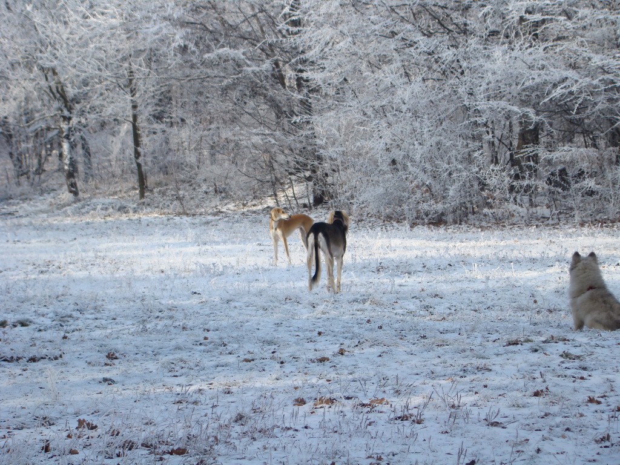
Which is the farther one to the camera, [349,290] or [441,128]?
[441,128]

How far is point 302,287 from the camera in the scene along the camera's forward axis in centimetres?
1856

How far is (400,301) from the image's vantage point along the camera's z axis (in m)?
16.3

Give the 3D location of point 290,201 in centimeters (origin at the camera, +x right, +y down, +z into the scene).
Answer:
(-106, -167, 5512)

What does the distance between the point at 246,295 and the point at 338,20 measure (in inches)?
934

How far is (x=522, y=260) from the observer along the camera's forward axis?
2194 cm

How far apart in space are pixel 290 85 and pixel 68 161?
18.3 meters

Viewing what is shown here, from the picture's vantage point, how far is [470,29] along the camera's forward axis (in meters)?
36.1

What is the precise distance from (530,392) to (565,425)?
56.3 inches

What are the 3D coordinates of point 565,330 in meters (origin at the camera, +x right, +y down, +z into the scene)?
(3.15, 1.21, 12.67)

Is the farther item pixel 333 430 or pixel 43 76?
pixel 43 76

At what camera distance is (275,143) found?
4931 centimetres

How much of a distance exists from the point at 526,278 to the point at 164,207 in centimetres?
4281

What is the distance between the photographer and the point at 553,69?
99.6ft

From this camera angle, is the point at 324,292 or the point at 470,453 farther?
the point at 324,292

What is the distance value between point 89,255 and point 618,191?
56.4 feet

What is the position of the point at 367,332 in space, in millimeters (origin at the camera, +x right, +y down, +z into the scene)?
(722, 1265, 12977)

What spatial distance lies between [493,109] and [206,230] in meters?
12.3

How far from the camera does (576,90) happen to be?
31687mm

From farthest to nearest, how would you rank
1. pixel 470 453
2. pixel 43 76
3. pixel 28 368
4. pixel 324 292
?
1. pixel 43 76
2. pixel 324 292
3. pixel 28 368
4. pixel 470 453

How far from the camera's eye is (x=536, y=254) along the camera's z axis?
2306 cm

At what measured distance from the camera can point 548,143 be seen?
37.7 metres

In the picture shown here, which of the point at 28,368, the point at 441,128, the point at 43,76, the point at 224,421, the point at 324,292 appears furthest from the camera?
the point at 43,76
